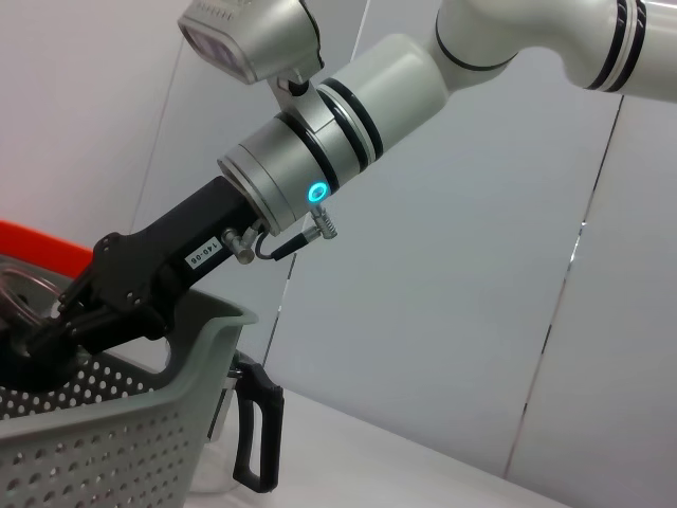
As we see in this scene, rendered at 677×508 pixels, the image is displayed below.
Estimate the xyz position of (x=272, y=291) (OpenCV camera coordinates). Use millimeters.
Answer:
(-92, 52, 1005)

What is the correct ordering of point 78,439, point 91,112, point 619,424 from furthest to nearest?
point 619,424 > point 91,112 > point 78,439

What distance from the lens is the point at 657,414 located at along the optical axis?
2.781 feet

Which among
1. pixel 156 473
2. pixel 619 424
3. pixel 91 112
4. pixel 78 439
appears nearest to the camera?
pixel 78 439

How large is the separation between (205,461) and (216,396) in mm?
282

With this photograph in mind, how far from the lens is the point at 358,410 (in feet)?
3.22

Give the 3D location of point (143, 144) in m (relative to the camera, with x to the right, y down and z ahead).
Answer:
(-0.185, -0.112, 0.638)

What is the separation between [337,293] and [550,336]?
315 millimetres

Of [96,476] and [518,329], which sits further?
[518,329]

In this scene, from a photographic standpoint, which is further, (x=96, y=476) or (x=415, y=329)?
(x=415, y=329)

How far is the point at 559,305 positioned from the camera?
2.941 ft

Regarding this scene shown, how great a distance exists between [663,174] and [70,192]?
737 mm

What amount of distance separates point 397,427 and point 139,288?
0.67 meters

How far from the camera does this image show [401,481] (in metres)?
0.75

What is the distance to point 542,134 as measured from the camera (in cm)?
92.1

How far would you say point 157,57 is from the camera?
627 millimetres

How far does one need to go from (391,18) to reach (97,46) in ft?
1.83

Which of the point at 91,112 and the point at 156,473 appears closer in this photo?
the point at 156,473

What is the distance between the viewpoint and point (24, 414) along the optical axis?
0.47 meters

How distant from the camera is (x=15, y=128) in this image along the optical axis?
0.51 meters

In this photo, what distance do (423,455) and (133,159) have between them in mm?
536

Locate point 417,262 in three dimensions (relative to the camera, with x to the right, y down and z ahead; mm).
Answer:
(129, 7, 964)

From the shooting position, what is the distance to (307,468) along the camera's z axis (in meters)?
0.71
